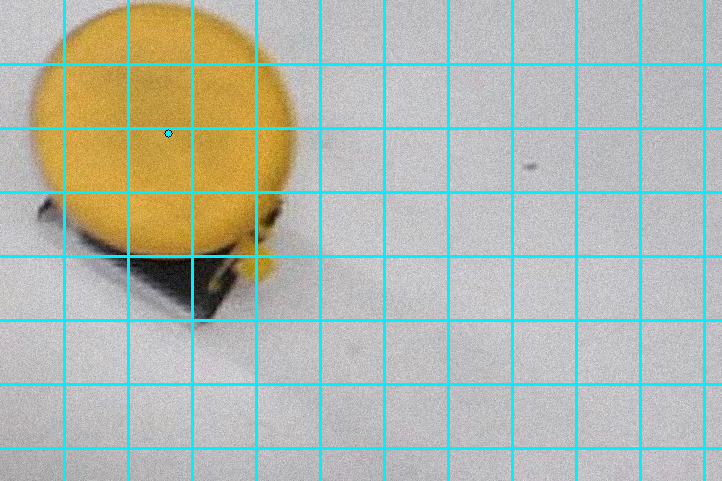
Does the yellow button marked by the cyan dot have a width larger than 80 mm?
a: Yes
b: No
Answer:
b
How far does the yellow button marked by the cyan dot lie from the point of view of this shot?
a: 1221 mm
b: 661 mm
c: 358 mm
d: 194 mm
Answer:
d
